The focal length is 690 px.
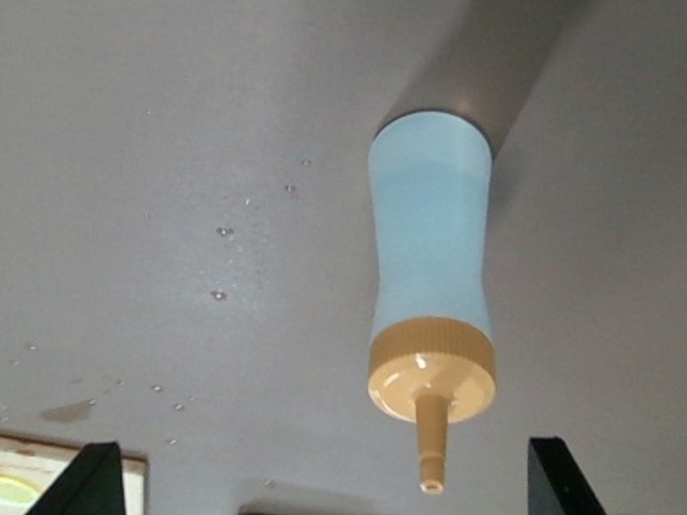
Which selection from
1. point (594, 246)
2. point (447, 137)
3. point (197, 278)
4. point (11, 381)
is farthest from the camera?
point (11, 381)

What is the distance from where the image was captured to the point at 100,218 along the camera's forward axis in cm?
45.9

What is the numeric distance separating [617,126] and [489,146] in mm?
71

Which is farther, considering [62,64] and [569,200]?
[569,200]

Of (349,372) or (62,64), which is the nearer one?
(62,64)

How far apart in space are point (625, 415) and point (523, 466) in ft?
0.390

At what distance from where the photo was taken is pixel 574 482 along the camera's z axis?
12.8cm

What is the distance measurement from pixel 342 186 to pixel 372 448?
1.039 feet

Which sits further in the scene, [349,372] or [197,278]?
[349,372]

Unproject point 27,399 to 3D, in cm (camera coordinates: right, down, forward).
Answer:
(-28.1, 12.5, 63.3)

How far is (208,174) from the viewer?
42.2cm

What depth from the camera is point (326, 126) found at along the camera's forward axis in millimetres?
389

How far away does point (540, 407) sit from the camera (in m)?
0.577

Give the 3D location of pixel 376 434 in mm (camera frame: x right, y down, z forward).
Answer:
(30, 157, 629)

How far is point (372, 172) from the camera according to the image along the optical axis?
1.257 feet

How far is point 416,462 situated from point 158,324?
28.2 cm

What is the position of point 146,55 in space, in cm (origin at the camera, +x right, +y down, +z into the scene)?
(-10.6, -10.9, 36.4)

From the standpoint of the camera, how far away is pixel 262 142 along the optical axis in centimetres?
40.1

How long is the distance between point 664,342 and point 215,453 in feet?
1.376

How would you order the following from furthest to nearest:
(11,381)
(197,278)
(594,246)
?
(11,381) → (197,278) → (594,246)

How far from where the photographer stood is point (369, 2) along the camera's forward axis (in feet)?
1.087

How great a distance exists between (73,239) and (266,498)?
1.257 feet

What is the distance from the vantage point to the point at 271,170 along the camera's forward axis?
417mm
